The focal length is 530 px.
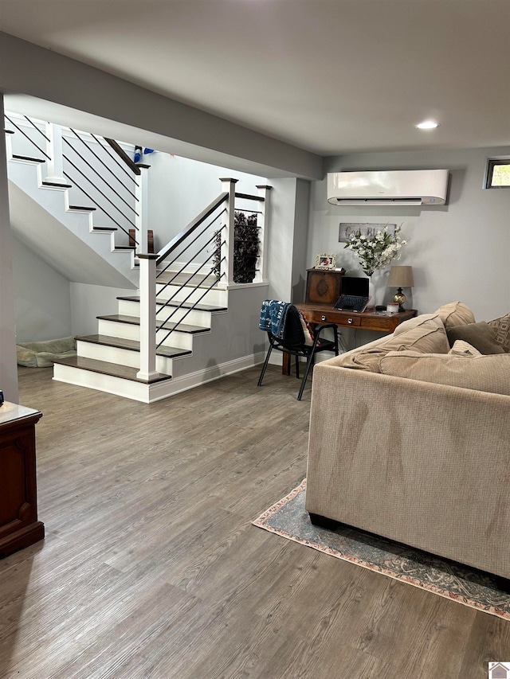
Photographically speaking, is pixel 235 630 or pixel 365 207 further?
pixel 365 207

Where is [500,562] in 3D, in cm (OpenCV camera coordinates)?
(97, 88, 210)

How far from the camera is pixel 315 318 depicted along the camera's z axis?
5.30 metres

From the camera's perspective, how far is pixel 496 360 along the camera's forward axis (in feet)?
7.20

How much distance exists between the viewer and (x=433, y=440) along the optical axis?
218 centimetres

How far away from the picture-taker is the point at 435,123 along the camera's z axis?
158 inches

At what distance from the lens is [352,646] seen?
1.84 metres

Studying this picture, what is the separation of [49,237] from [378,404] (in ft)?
13.4

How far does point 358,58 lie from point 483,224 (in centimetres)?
289

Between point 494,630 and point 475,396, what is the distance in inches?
33.5

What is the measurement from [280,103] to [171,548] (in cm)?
287

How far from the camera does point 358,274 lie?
225 inches

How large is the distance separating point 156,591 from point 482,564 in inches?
51.4

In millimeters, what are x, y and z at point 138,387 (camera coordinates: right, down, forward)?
(-974, 399, 4438)

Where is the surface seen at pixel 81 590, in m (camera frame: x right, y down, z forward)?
(-0.68, 0.98, 2.08)

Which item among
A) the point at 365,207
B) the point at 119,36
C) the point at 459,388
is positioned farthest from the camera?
the point at 365,207

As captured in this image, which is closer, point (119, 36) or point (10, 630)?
point (10, 630)

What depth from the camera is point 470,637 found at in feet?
6.26

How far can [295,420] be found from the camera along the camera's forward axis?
4.11 m

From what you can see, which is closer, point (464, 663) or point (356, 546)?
point (464, 663)

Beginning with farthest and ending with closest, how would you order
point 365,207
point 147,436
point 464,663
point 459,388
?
point 365,207, point 147,436, point 459,388, point 464,663

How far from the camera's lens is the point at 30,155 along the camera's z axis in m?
5.36

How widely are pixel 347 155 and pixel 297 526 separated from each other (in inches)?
166
